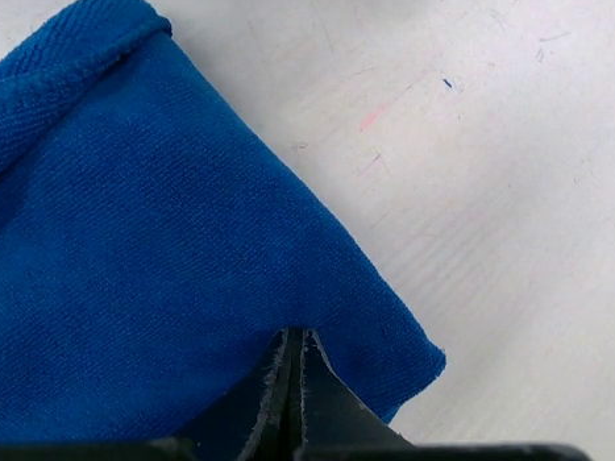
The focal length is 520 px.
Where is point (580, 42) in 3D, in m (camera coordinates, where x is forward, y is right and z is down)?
(0.205, 0.110, -0.076)

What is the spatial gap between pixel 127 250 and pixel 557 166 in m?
0.155

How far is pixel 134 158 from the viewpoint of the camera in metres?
0.139

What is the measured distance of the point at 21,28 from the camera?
0.158 meters

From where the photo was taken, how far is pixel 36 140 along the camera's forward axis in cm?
13.4

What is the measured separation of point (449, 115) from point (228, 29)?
0.082 metres

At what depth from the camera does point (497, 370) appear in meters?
0.170

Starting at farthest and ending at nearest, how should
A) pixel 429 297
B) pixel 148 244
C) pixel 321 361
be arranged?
pixel 429 297 > pixel 148 244 > pixel 321 361

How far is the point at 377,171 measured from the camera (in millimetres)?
175

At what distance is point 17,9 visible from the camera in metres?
0.159

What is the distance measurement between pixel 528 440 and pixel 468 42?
0.145 meters

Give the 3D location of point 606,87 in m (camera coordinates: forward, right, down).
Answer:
(0.204, 0.121, -0.058)

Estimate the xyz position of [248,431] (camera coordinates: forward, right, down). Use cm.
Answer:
(7.8, -0.9, 3.1)

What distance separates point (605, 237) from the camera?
190mm

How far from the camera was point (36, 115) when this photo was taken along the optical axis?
0.428 feet

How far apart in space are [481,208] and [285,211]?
7.7 cm

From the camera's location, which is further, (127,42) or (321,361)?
(127,42)

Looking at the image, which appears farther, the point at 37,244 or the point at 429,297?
the point at 429,297

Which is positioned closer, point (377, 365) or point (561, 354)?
point (377, 365)

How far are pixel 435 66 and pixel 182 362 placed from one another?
134 mm

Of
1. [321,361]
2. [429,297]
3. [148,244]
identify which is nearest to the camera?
[321,361]

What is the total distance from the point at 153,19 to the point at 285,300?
8.8 cm

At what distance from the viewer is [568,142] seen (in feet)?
0.638
